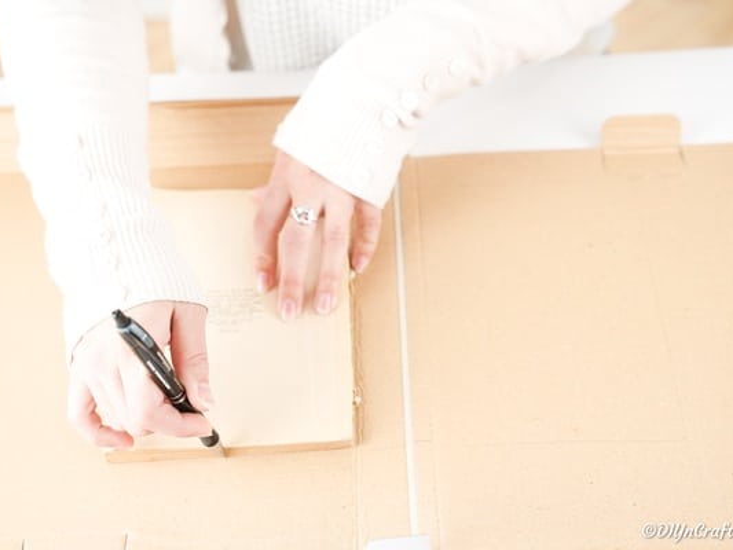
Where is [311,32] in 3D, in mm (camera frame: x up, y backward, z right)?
(247, -750, -56)

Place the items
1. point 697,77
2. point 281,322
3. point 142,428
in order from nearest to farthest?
point 142,428
point 281,322
point 697,77

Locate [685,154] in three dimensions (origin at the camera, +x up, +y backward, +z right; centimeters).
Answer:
(11, -68, 30)

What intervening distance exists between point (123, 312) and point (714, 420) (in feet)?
1.42

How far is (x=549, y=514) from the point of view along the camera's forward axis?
516 mm

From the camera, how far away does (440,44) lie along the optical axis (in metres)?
0.64

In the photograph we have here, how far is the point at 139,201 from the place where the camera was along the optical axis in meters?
0.57

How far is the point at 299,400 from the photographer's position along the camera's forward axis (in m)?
0.56

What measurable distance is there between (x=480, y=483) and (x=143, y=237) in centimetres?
31

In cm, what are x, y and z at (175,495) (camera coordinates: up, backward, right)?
(-16, -53, -14)

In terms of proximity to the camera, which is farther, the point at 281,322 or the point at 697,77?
the point at 697,77

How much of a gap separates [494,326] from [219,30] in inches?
16.7

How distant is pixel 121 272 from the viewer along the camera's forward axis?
529 millimetres

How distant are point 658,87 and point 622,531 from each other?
1.43ft

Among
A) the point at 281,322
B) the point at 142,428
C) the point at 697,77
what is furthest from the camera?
the point at 697,77

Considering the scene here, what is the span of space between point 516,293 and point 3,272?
437mm

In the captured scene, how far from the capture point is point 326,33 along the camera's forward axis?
76 cm

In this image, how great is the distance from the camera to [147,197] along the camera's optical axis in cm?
59

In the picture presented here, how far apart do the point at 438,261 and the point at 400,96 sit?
145 millimetres

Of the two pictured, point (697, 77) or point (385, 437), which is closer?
point (385, 437)

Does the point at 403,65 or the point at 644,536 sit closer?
the point at 644,536

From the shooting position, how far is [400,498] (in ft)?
1.74

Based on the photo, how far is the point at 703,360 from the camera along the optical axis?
573 millimetres
